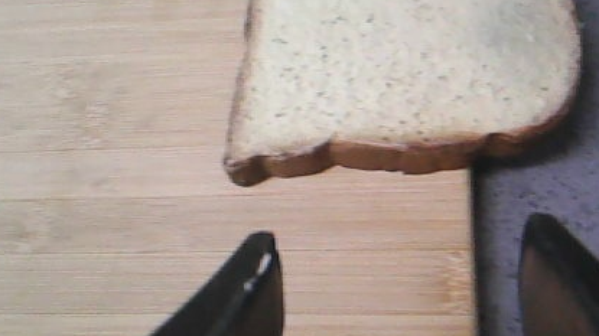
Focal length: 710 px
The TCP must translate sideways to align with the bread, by 0.007 m to the right.
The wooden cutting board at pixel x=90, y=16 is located 0.275 m from the end effector's fingertips.
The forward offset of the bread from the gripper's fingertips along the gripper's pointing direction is 0.170 m.
